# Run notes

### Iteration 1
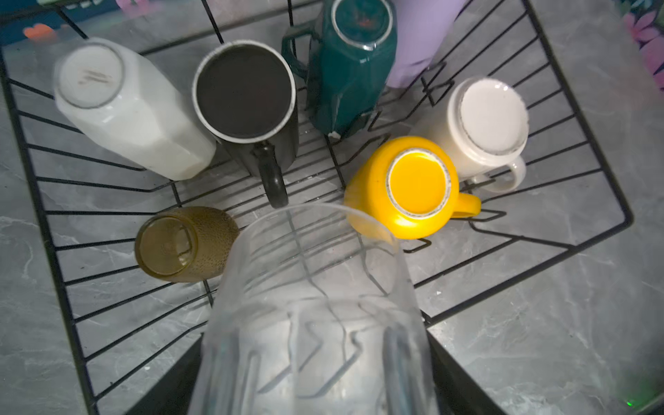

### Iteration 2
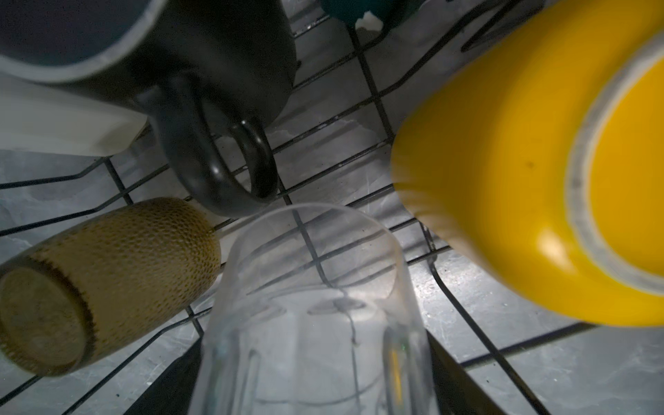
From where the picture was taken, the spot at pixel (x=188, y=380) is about 2.8 inches away.
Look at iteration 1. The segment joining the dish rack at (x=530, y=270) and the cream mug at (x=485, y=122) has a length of 4.8 inches.
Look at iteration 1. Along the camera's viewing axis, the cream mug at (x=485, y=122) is 8.0 inches out.
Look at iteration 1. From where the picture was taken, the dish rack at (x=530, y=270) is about 7.4 inches away.
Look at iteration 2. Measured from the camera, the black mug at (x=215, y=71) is 2.9 inches away.
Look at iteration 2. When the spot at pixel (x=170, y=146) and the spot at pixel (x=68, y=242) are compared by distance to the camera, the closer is the spot at pixel (x=170, y=146).
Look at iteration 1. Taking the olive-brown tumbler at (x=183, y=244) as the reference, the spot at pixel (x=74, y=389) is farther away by 3.0 inches.
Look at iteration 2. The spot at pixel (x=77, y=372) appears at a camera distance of 9.2 inches.
